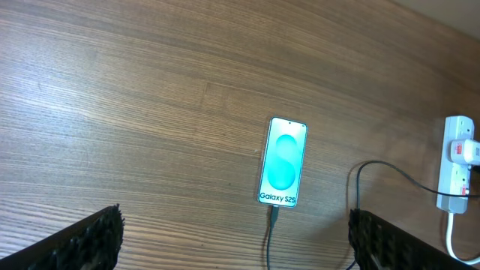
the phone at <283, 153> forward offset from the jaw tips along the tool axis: 11.4 inches
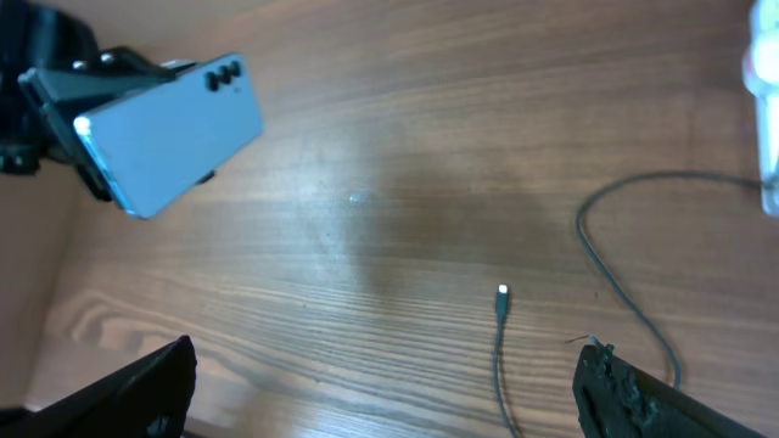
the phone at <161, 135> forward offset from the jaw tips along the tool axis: 7.0 inches
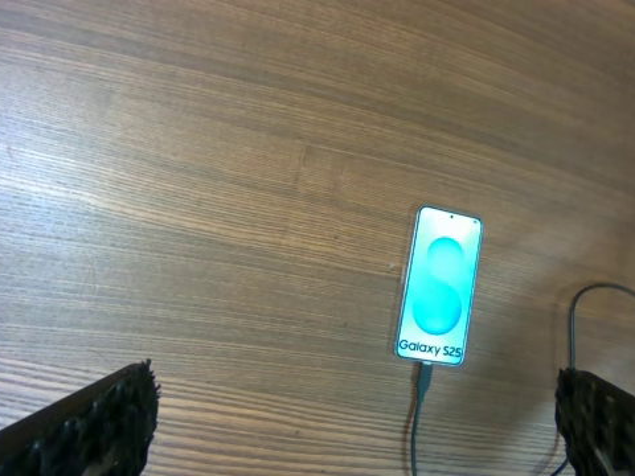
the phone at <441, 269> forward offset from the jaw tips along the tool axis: 11.4 inches
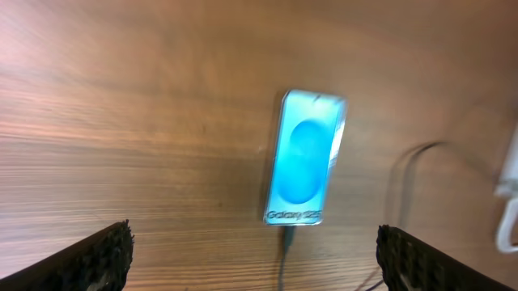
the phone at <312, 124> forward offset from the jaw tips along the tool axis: 7.5 inches
